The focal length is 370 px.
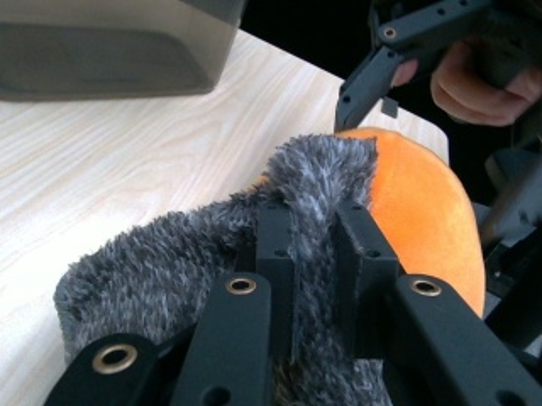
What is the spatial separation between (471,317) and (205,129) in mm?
289

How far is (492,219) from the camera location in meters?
0.13

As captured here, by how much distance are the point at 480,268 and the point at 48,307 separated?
0.635ft

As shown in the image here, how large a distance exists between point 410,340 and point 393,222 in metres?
0.06

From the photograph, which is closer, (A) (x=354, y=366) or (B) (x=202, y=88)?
(A) (x=354, y=366)

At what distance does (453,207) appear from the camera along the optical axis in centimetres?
12.2

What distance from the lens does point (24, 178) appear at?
0.23m

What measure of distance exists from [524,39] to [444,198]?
0.10 m

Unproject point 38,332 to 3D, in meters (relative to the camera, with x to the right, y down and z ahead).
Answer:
(-0.111, 0.062, 0.176)

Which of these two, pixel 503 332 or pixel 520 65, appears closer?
pixel 520 65

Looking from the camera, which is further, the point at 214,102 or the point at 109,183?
the point at 214,102

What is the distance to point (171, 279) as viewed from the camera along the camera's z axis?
10.9 cm

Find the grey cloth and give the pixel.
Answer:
(171, 269)

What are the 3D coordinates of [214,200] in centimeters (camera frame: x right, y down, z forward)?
(-4.1, -0.2, 26.8)

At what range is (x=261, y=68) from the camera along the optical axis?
433mm

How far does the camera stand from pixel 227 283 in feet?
0.24

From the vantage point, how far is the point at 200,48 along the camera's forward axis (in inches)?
12.47

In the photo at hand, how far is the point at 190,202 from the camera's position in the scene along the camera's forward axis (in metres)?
0.26
